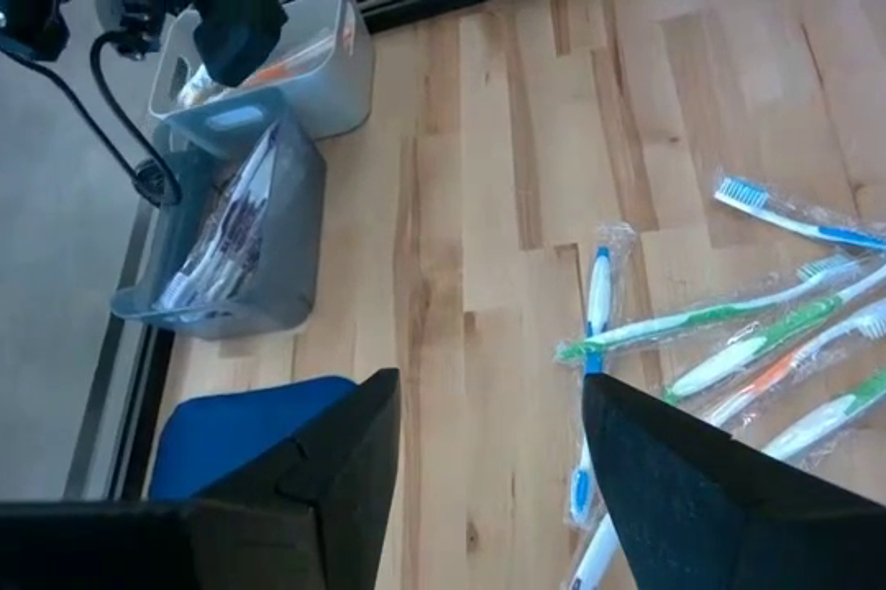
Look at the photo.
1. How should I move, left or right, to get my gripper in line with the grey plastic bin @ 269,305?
To grasp the grey plastic bin @ 269,305, the jaws have to slide left.
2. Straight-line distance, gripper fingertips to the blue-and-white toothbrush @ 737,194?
The blue-and-white toothbrush @ 737,194 lies roughly 32.4 centimetres from the fingertips.
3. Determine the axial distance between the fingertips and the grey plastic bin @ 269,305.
The forward distance from the fingertips along the tool axis to the grey plastic bin @ 269,305 is 28.0 centimetres.
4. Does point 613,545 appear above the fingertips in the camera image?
No.
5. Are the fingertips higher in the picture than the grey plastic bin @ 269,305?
No.
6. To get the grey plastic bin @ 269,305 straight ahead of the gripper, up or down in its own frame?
In the gripper's frame, pointing straight at the grey plastic bin @ 269,305 requires the gripper to move down.
